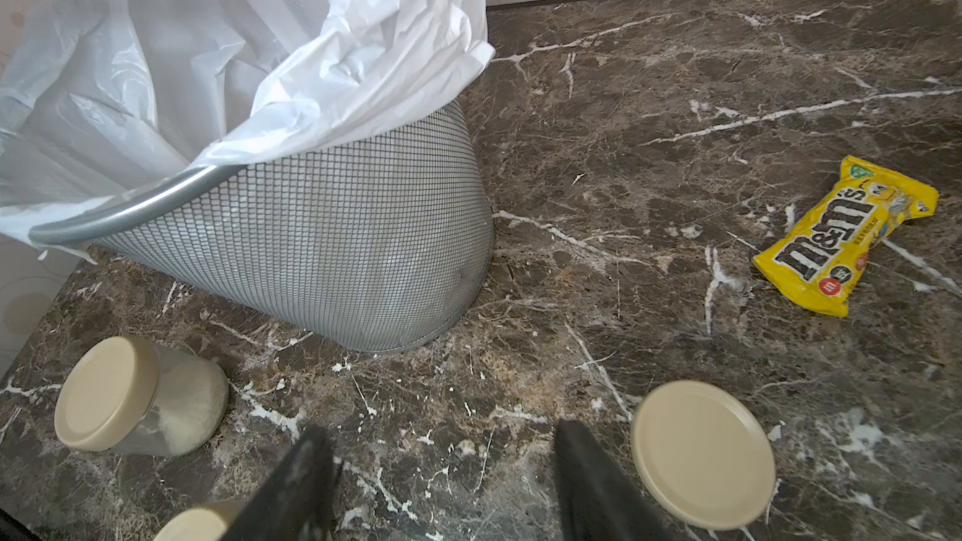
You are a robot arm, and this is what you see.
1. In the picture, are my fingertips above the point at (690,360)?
no
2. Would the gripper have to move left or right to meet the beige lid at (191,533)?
left
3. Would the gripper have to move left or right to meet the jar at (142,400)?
left
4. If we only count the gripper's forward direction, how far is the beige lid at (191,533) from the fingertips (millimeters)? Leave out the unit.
83
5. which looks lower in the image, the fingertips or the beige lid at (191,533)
the beige lid at (191,533)
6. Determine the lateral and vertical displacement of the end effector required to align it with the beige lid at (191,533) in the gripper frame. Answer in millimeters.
left by 159; down by 197
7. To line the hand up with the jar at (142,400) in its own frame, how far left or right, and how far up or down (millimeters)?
left by 247; down by 193
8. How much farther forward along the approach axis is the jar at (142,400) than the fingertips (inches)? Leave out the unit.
6.8
